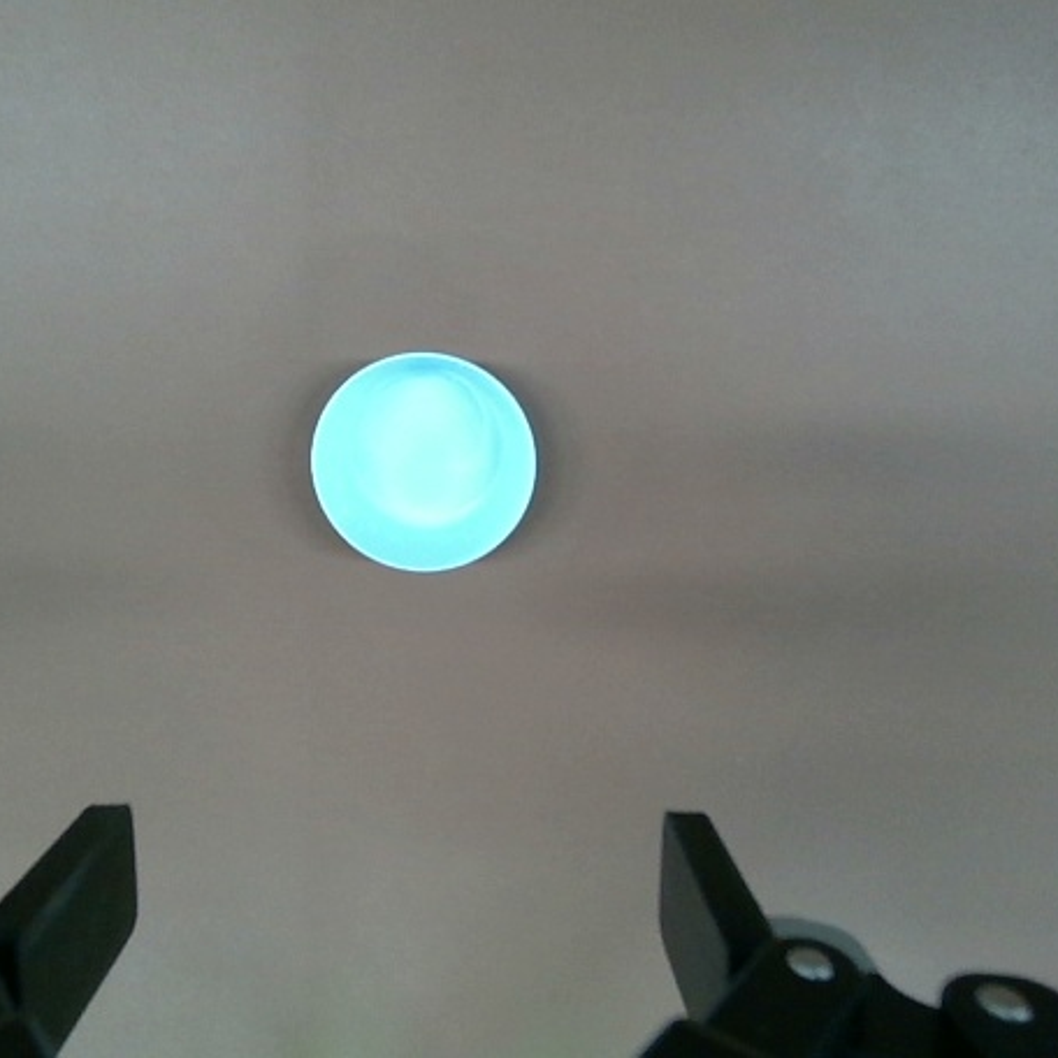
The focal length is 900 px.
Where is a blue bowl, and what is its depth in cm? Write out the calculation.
Pixel: (425, 462)
Edges: (309, 462), (539, 462)
Apparent size = 539 - 309 = 230 px
Physical size ≈ 12.4 cm
Distance from the camera = focal length · physical size / apparent size = 900 · 12.4 / 230 = 48.5 cm
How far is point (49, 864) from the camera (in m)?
0.13
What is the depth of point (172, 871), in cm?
60.3
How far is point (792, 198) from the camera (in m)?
0.49
